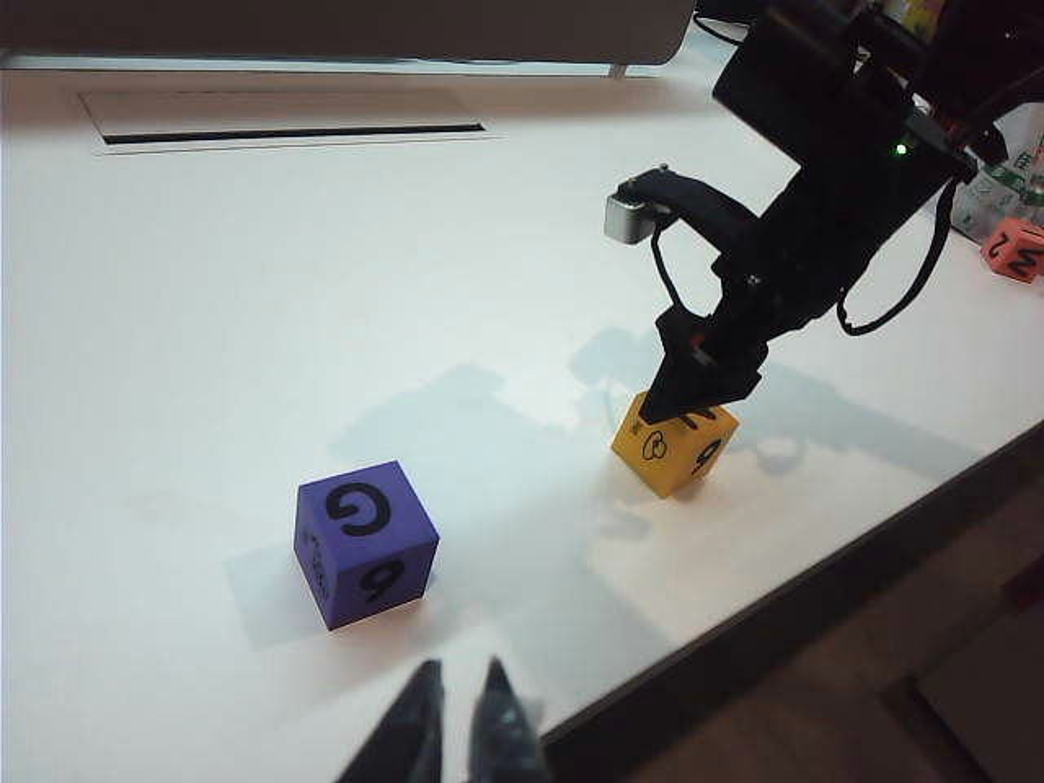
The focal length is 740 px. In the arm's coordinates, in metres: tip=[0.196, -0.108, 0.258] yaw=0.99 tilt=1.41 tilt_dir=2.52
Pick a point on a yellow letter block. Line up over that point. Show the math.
Yellow letter block: pixel (672, 452)
Going straight down, the gripper lands: below the image
Offset right in the image ≈ 0.138 m
Offset up in the image ≈ 0.284 m
Image right, in the arm's axes = (cos(yaw), sin(yaw)) = (cos(0.99), sin(0.99)) = (0.549, 0.836)
Image up, in the arm's axes = (-sin(yaw), cos(yaw)) = (-0.836, 0.549)
Move = offset right × image right + offset up × image up = 0.138 × (0.549, 0.836) + 0.284 × (-0.836, 0.549) = (-0.162, 0.271) m
New position = tip + move = (0.196, -0.108) + (-0.162, 0.271) = (0.034, 0.163) m
Length of the move = √((-0.162)² + 0.271²) = 0.316 m
Already lined up (within 0.02 m)? 0.316 ≥ 0.02, so no
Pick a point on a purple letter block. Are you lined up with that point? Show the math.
Purple letter block: pixel (364, 537)
Going straight down, the gripper lands: below the image
Offset right in the image ≈ -0.031 m
Offset up in the image ≈ 0.170 m
Image right, in the arm's axes = (cos(yaw), sin(yaw)) = (cos(0.99), sin(0.99)) = (0.549, 0.836)
Image up, in the arm's axes = (-sin(yaw), cos(yaw)) = (-0.836, 0.549)
Move = offset right × image right + offset up × image up = -0.031 × (0.549, 0.836) + 0.170 × (-0.836, 0.549) = (-0.159, 0.067) m
New position = tip + move = (0.196, -0.108) + (-0.159, 0.067) = (0.037, -0.041) m
Length of the move = √((-0.159)² + 0.067²) = 0.173 m
Lined up (within 0.02 m)? 0.173 ≥ 0.02, so no
